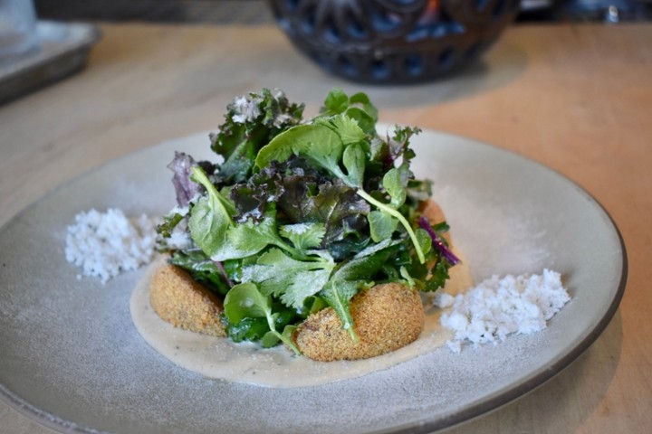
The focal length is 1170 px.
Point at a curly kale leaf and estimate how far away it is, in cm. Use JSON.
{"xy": [251, 131], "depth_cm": 52.4}
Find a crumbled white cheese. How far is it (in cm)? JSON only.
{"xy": [502, 307], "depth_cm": 50.2}
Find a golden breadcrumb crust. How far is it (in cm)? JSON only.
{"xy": [370, 322], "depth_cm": 49.9}
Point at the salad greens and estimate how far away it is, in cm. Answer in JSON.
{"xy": [302, 213], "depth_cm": 50.9}
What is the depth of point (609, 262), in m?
0.51
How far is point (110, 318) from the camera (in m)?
0.54
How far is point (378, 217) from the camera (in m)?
0.50
